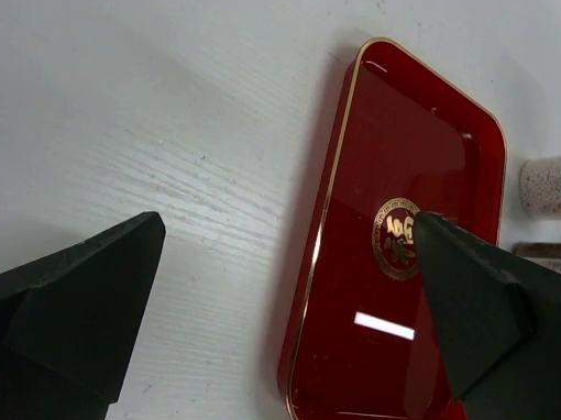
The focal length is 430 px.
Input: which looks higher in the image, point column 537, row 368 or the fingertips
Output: The fingertips are higher in the image.
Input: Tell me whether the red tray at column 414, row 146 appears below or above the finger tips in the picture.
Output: The red tray at column 414, row 146 appears above the finger tips in the picture.
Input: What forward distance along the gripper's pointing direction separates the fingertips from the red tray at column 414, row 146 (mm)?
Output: To be level with the red tray, the gripper must still advance 131mm.
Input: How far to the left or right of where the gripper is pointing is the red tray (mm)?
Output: To line the gripper up with the red tray, it needs to move 88mm to the right.
